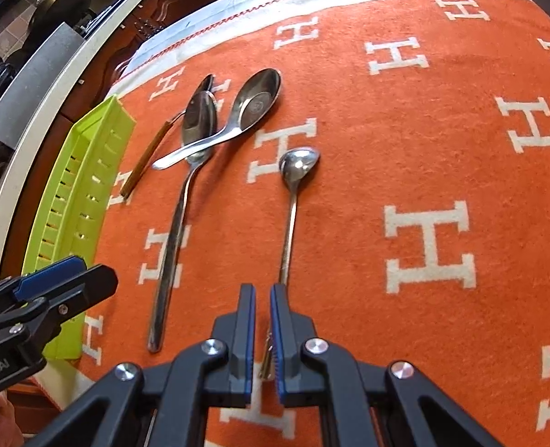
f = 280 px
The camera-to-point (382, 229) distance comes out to 5.4 inches.
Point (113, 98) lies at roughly 10.2 inches from the camera.
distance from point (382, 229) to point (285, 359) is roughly 3.5 inches
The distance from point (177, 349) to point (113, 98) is 10.9 inches.
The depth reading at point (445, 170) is 5.2 inches.
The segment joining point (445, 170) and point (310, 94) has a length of 4.4 inches.
